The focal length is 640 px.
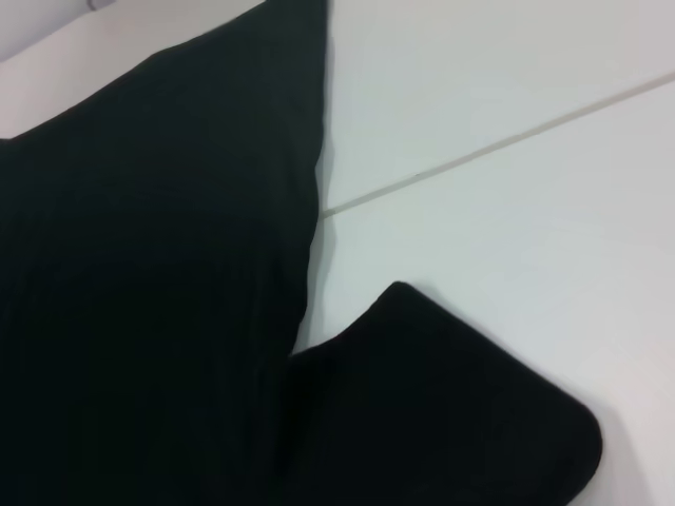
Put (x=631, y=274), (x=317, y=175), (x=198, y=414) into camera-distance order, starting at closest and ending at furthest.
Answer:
(x=631, y=274) < (x=198, y=414) < (x=317, y=175)

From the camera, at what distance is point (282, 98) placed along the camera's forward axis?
455 millimetres

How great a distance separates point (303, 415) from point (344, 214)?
12.0cm

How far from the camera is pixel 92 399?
34.6 cm

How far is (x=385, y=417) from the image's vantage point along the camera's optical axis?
0.25 metres

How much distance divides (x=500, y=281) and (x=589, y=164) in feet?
0.23

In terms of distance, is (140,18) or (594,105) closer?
(594,105)

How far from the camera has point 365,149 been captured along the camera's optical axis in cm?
37.7

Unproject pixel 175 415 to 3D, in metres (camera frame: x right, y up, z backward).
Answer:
(-0.081, -0.077, -0.308)

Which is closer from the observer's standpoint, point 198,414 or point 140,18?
point 198,414

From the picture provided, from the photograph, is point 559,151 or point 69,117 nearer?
point 559,151

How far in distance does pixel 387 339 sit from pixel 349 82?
0.22 metres

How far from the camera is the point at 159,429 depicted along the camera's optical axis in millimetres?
307

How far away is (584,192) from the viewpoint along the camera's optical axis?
281 mm

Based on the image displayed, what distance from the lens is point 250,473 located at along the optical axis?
0.27 m

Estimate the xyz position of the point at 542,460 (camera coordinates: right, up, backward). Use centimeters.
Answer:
(6.6, -6.9, -21.5)

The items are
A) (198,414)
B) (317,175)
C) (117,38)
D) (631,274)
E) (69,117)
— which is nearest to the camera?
(631,274)

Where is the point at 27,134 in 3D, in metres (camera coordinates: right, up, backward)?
(-0.322, 0.123, -0.659)

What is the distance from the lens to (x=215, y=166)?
443mm

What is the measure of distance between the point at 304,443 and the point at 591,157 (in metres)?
0.18

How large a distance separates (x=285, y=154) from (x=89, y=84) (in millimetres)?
387

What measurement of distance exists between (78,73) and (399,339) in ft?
2.02

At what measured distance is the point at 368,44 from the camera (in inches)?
17.95
